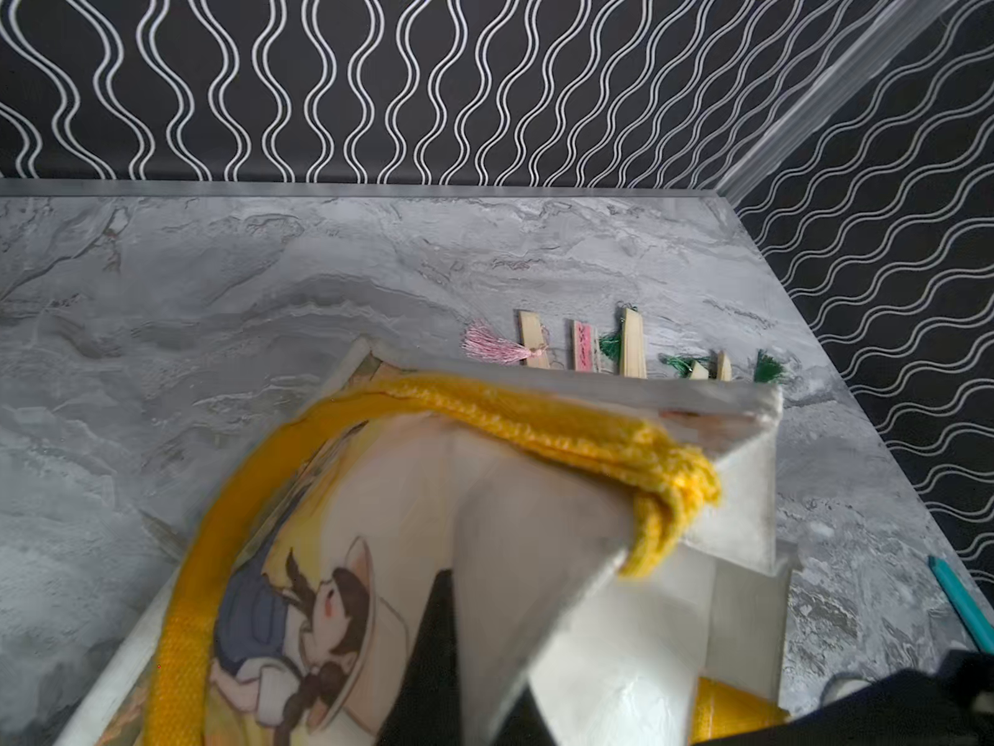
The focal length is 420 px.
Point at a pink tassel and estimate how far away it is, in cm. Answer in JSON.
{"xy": [489, 348], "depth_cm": 42.9}
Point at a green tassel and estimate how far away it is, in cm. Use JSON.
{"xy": [771, 371], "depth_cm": 55.2}
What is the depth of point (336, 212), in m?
0.44
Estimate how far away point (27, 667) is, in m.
0.24
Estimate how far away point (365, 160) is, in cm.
47.6
